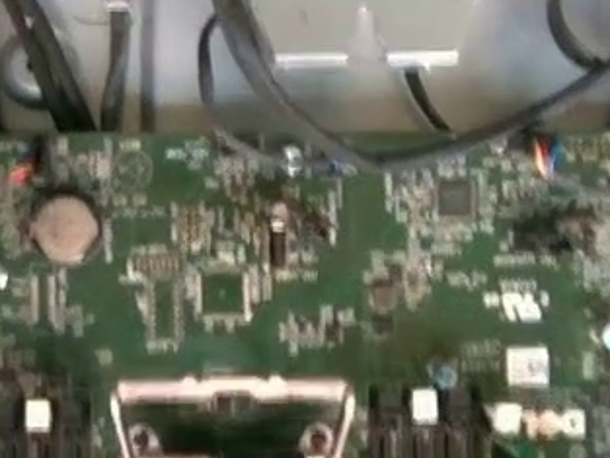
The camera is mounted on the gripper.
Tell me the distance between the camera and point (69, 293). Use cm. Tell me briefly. The camera is separated from point (69, 293) by 23.9 centimetres.
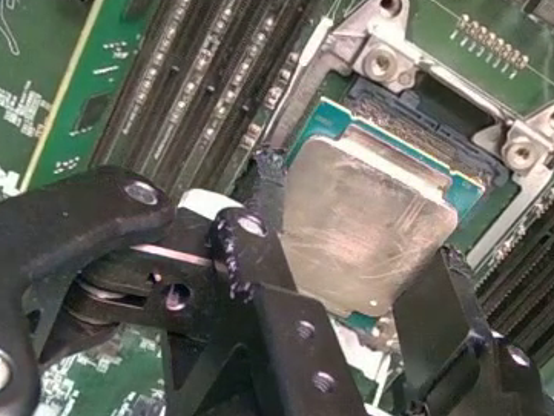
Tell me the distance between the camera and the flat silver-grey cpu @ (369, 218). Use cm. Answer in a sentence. The camera is separated from the flat silver-grey cpu @ (369, 218) by 14.3 centimetres.
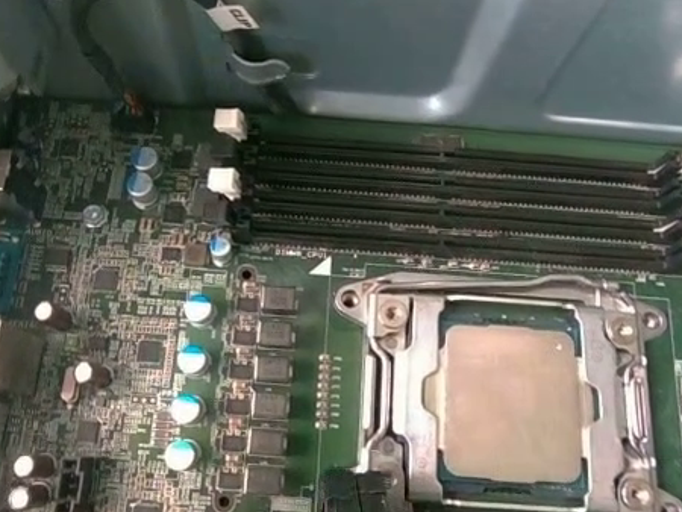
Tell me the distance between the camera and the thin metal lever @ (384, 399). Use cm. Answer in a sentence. The camera is separated from the thin metal lever @ (384, 399) by 17.1 centimetres.
